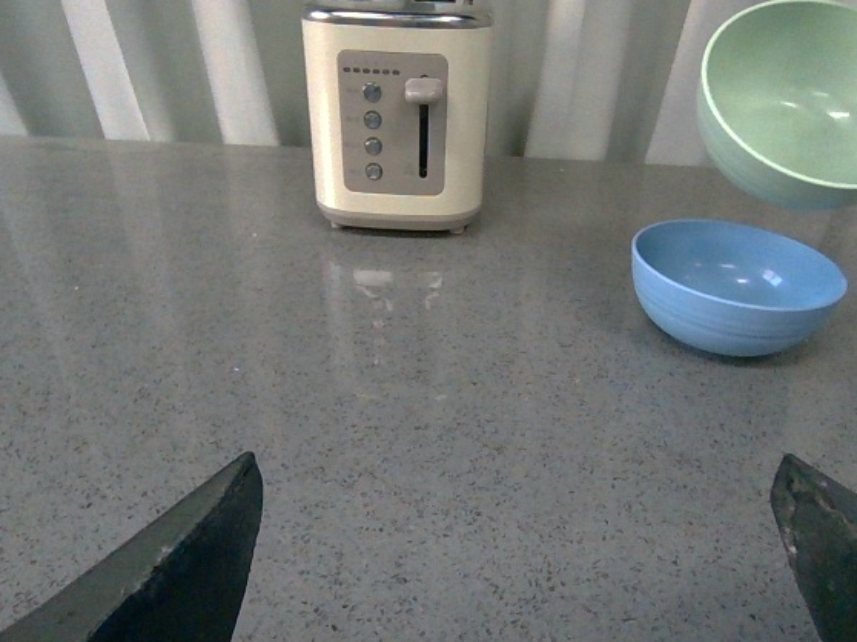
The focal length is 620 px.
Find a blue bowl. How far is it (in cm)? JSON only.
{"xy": [750, 275], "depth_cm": 45.0}
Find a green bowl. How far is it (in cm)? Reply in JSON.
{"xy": [797, 131], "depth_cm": 40.1}
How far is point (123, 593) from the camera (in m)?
0.068
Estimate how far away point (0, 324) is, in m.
0.411
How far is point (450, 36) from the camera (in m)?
0.451
